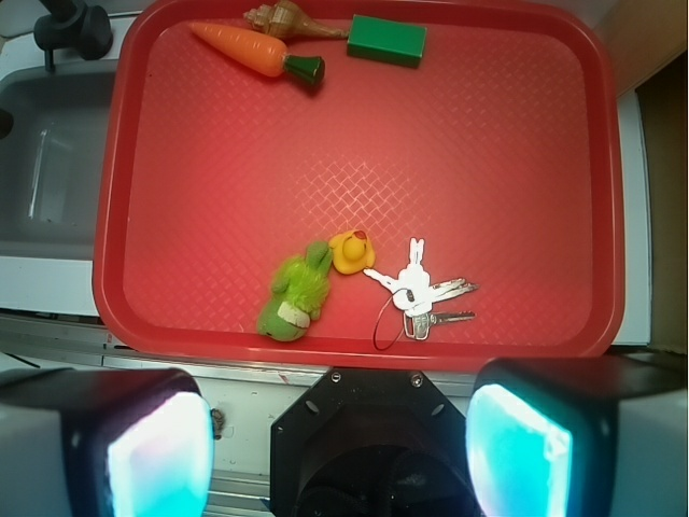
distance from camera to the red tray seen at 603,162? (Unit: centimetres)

26.8cm.

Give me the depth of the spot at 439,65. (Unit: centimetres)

28.7cm.

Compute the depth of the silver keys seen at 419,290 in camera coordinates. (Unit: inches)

10.7in.

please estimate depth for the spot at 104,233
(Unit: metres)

0.273m.

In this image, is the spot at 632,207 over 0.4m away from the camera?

No.

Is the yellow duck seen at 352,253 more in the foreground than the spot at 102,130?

Yes.

